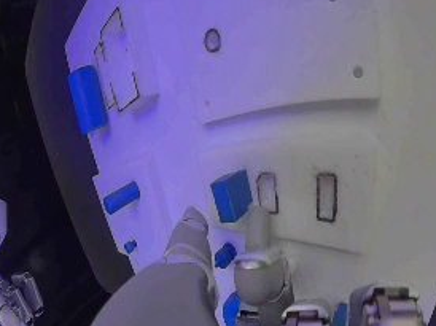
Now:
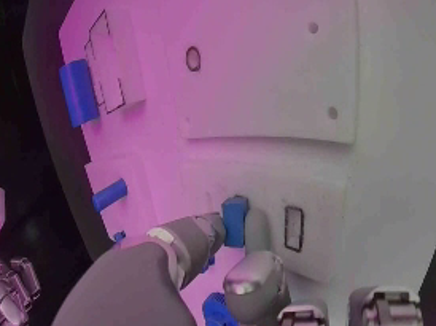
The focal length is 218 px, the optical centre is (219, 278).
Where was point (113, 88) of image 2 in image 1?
[126, 85]
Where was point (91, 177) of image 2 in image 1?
[99, 188]
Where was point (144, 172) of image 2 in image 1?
[157, 171]
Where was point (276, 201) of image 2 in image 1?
[306, 170]
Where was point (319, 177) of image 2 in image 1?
[349, 139]
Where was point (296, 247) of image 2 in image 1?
[330, 217]
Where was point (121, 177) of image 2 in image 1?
[133, 179]
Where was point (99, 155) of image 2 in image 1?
[107, 163]
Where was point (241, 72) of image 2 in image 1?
[263, 45]
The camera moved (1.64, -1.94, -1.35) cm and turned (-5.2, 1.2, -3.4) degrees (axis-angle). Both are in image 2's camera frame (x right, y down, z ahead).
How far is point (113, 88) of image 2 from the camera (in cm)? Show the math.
Match in image 1: (126, 85)
Lens distortion: too large to triangulate
Depth ~ 14.1 cm
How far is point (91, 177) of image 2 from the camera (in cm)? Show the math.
Match in image 1: (99, 188)
Lens distortion: too large to triangulate
Depth ~ 27.0 cm
